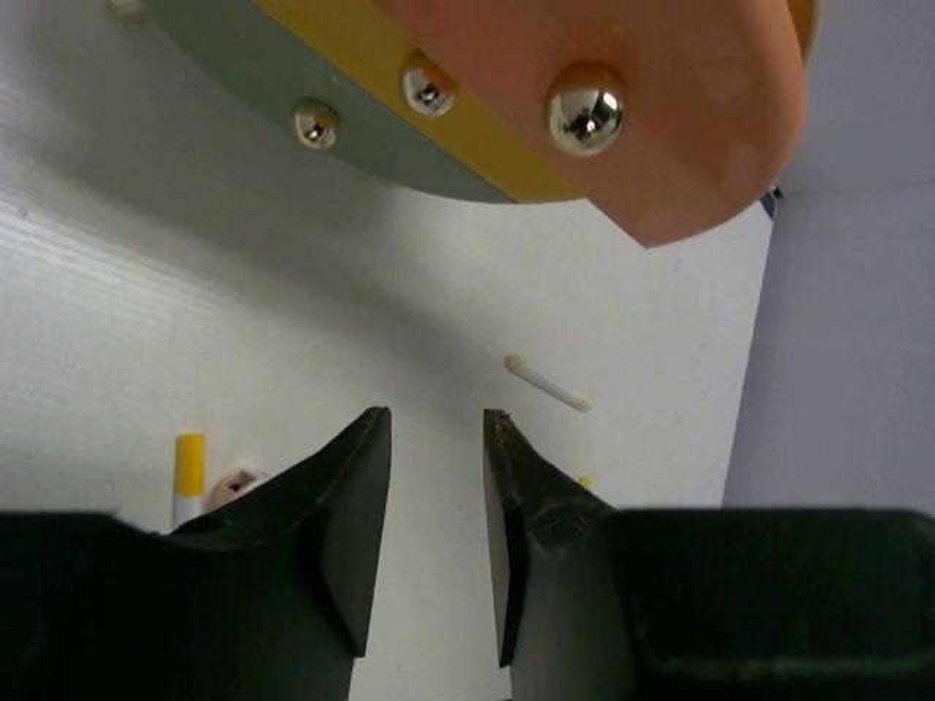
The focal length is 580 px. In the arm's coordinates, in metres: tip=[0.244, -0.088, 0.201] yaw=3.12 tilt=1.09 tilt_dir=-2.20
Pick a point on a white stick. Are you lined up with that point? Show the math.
White stick: at (517, 365)
Going straight down, the gripper lands at: (163, 371)
Offset right in the picture ≈ 0.268 m
Offset up in the picture ≈ -0.014 m
Picture right, in the arm's axes = (cos(yaw), sin(yaw)) = (cos(3.12), sin(3.12)) = (-1.000, 0.022)
Picture up, in the arm's axes = (-sin(yaw), cos(yaw)) = (-0.022, -1.000)
Move = offset right × picture right + offset up × picture up = 0.268 × (-1.000, 0.022) + (-0.014) × (-0.022, -1.000) = (-0.268, 0.020) m
Target = tip + move = (0.244, -0.088) + (-0.268, 0.020) = (-0.024, -0.068) m
Length of the move = √((-0.268)² + 0.020²) = 0.269 m
Lined up (within 0.02 m)? 0.269 ≥ 0.02, so no
